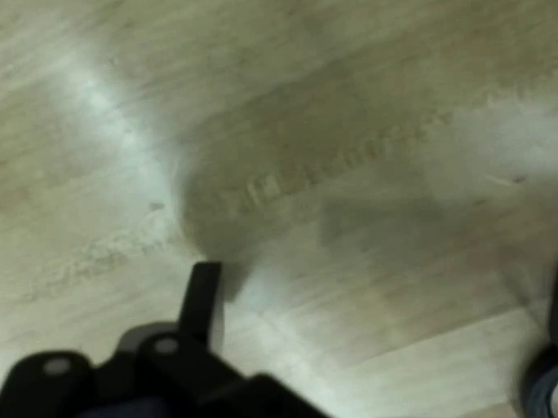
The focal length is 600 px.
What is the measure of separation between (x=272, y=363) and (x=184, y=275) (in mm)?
36

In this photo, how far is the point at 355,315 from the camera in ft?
0.538

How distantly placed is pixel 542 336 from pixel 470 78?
0.073m

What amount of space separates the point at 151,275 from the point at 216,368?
0.213ft

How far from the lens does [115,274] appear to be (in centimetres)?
16.7

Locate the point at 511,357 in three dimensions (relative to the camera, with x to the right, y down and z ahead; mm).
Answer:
(64, 41, 164)

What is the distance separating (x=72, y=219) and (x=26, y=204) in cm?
1.3

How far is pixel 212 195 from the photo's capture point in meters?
0.157

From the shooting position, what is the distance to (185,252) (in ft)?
0.533

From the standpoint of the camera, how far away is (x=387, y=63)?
14.3 cm

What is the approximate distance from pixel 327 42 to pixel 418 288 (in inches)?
2.69

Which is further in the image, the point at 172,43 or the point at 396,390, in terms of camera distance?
the point at 396,390

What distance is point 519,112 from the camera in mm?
143

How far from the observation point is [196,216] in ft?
0.522

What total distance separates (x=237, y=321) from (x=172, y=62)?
0.072 m

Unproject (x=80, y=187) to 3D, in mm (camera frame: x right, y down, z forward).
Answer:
(-53, -6, 160)

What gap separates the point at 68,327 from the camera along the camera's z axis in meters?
0.173

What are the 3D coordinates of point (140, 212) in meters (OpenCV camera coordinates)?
(-0.037, 0.001, 0.160)

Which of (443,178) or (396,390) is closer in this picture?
(443,178)

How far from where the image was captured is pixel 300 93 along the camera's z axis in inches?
5.78

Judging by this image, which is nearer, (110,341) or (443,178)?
(443,178)
